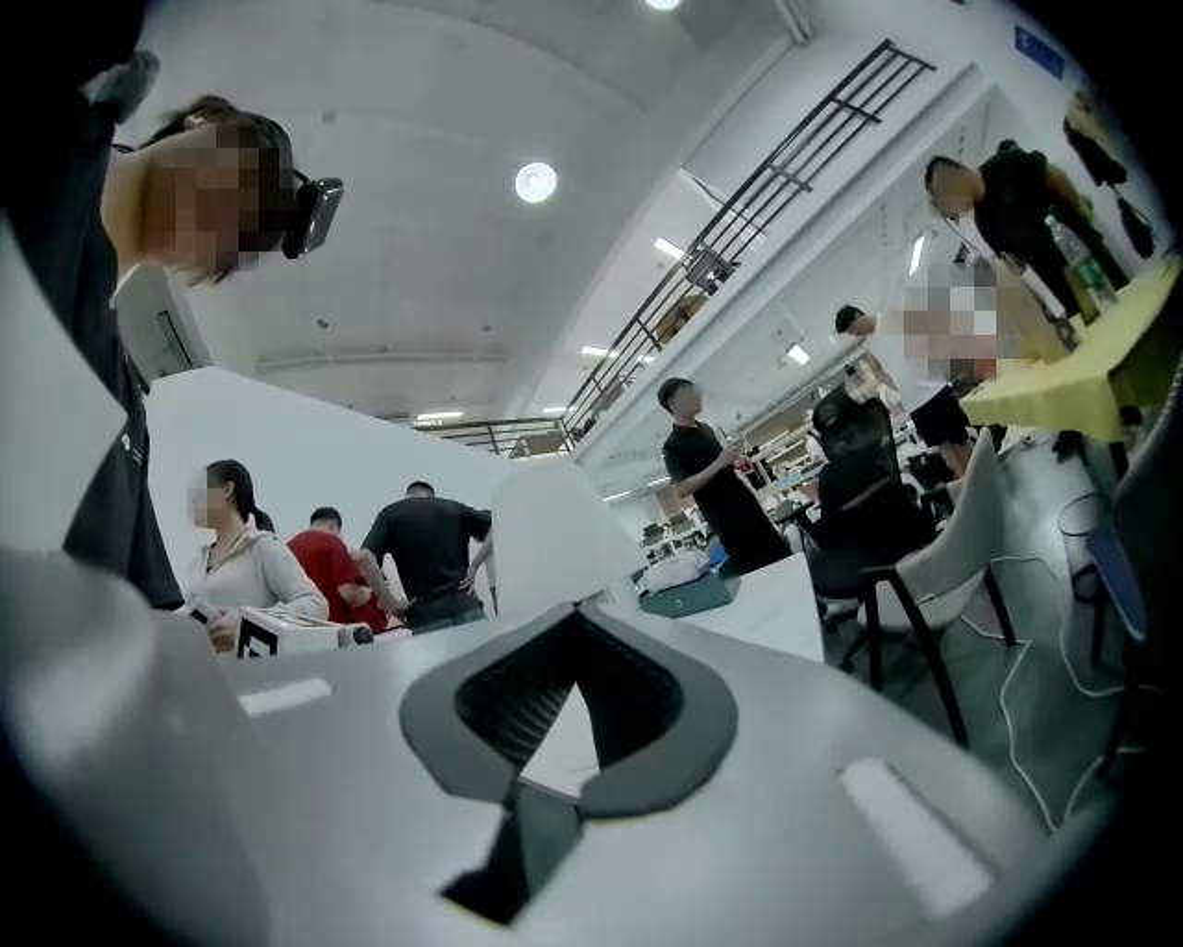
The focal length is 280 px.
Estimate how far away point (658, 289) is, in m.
3.286
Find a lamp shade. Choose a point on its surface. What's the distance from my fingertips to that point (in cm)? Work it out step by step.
Where the fingertips would meet: pixel (568, 600), depth ≈ 10.7 cm
Lamp shade: pixel (536, 529), depth ≈ 31.2 cm
Forward = object depth - fingertip depth = 31.2 - 10.7 = 20.5 cm
Right of the fingertips ≈ -4.9 cm
Down from the fingertips ≈ 1.7 cm
Distance = √(forward² + right² + down²) = √(20.5² + (-4.9)² + 1.7²) = 21.1 cm
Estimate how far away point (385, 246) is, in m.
2.644
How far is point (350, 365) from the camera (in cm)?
388.7
